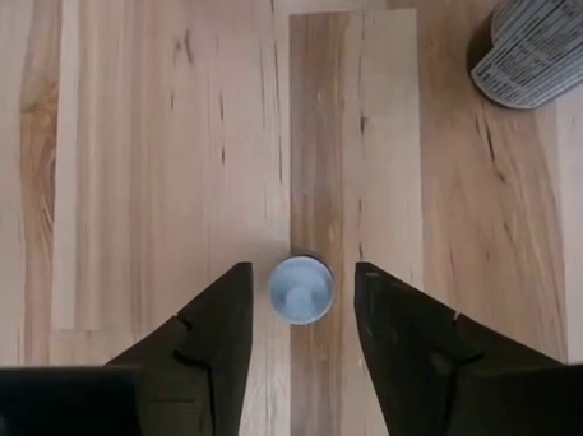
Move the end effector until it points at the whitish cap — how far in each direction, sideways and vertical (cm)?
Left by 0.3 centimeters, down by 0.3 centimeters
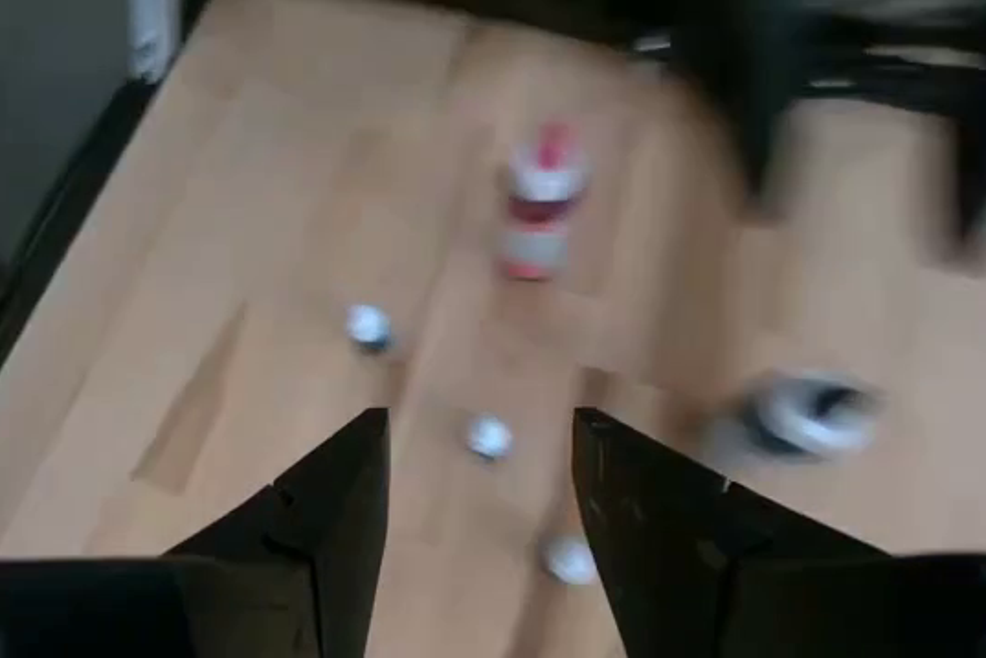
Move the end effector until it points at the pink bottle at pixel (535, 208) — how far in each direction, sideways and vertical (cm)?
Right by 3.6 centimeters, up by 1.1 centimeters
